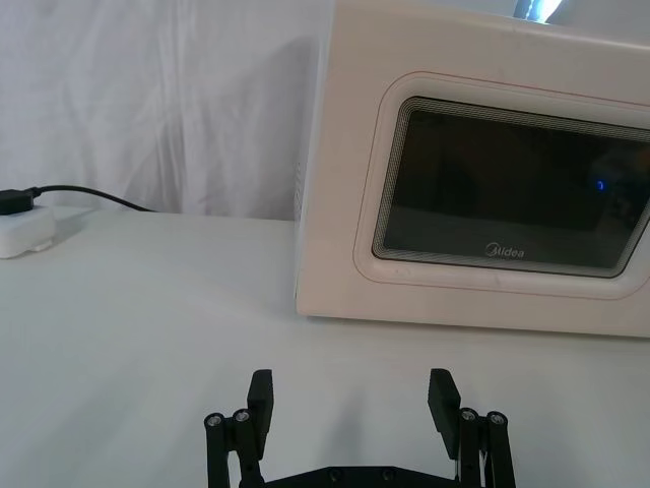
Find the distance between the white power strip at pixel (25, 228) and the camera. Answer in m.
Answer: 0.395 metres
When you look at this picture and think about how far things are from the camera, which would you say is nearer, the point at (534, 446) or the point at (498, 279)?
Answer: The point at (534, 446)
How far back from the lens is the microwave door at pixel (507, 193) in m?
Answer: 0.312 metres
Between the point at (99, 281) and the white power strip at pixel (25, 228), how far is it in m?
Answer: 0.099 metres
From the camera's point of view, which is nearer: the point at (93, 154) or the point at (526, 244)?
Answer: The point at (526, 244)
